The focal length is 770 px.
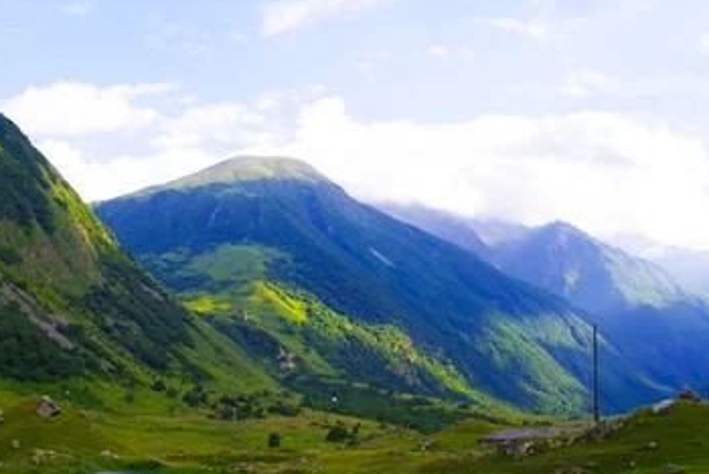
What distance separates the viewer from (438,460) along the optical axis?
7942 centimetres

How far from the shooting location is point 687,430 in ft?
231

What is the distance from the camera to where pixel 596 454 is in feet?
225

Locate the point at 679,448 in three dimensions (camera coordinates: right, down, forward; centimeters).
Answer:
(2607, 1715, 6741)

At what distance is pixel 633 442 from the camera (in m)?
69.7

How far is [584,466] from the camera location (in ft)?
217

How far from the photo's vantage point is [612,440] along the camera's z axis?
233ft

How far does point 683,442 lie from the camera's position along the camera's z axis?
68380 mm

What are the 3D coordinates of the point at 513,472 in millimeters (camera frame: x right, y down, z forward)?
(13215, 20051, 68745)

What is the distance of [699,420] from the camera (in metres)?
72.4

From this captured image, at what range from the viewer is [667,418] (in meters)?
72.7
